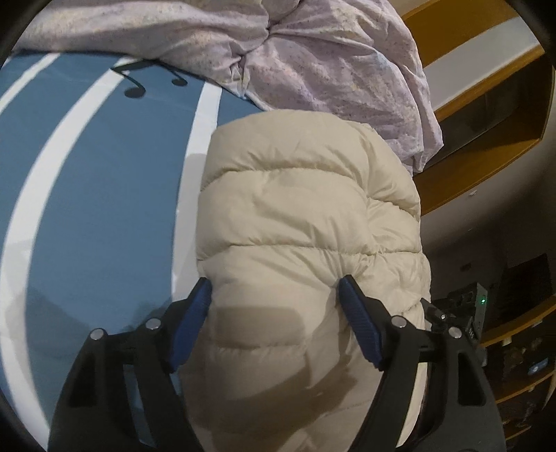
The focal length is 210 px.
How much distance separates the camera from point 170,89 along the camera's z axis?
0.632 ft

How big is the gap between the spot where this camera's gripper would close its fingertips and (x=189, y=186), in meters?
0.105

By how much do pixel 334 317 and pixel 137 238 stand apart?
13.0 cm

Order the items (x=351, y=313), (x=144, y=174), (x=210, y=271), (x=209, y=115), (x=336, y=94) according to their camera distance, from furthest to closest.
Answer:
1. (x=336, y=94)
2. (x=209, y=115)
3. (x=144, y=174)
4. (x=210, y=271)
5. (x=351, y=313)

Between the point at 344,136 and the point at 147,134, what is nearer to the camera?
the point at 344,136

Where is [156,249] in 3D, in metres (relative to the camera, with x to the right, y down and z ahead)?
(-0.081, 0.015, 0.127)

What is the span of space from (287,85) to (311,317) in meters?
0.314

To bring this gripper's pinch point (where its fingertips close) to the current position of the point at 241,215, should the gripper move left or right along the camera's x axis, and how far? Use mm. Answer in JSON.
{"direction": "left", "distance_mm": 19}

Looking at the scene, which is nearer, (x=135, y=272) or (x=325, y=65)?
(x=135, y=272)

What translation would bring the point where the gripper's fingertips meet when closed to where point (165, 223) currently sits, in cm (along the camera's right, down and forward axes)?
(-7.9, -3.7, 0.8)

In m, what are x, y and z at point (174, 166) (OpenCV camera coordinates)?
(-0.086, -0.051, 0.161)

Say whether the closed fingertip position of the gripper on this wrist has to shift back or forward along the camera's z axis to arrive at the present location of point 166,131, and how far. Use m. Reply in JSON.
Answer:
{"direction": "forward", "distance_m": 0.038}

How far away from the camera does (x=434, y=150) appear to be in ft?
1.579

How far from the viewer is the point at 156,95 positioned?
17.4 centimetres

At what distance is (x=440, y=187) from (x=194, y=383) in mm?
1735

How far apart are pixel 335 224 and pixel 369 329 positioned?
0.058 metres

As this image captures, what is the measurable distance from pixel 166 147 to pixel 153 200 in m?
0.058

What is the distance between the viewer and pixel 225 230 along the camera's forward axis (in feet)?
0.371

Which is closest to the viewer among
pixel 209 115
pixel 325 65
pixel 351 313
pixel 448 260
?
pixel 351 313

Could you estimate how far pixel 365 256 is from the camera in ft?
0.401

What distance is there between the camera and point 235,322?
0.095m

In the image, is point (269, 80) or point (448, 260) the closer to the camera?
point (269, 80)

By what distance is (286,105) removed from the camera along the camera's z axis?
11.87 inches

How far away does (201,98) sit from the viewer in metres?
0.221

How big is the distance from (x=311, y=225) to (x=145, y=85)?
0.785 ft

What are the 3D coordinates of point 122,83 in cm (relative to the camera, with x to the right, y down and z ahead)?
(-16.9, -15.6, 14.7)

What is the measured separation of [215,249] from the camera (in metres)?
0.117
